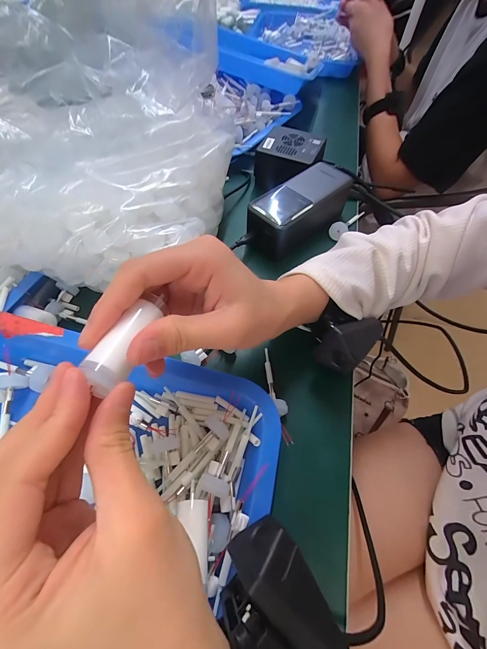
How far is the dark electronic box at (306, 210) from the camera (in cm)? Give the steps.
Opposite edges: (248, 242), (350, 175)
Real size ≈ 14.2 cm
Size in the image = √((350 - 248)² + (242 - 175)²) = 122 px
Focal length ≈ 280 px
Distance = focal length × real size / size in the image = 280 × 14.2 / 122 = 32.6 cm
